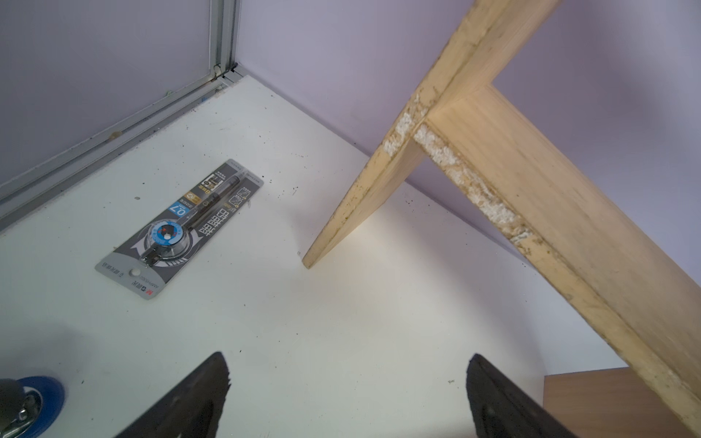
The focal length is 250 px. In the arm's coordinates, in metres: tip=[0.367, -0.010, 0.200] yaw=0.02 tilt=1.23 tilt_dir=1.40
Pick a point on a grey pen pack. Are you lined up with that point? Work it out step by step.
Grey pen pack: at (147, 260)
Spot straight below the gripper: (252, 414)
Gap right in the picture ≈ -0.128 m
Gap up in the picture ≈ 0.108 m
Picture right, in the arm's axes = (cos(yaw), sin(yaw)) = (cos(0.02), sin(0.02)) = (1.000, 0.020)
Picture up, in the arm's axes = (-sin(yaw), cos(yaw)) = (-0.020, 1.000)
Move = gap right × picture right + gap up × picture up = -0.128 × (1.000, 0.020) + 0.108 × (-0.020, 1.000) = (-0.130, 0.105) m
New position = tip + move = (0.367, -0.010) + (-0.130, 0.105) = (0.237, 0.095) m
Distance to move = √((-0.130)² + 0.105²) = 0.167 m
Lined up (within 0.02 m)? 0.167 ≥ 0.02, so no
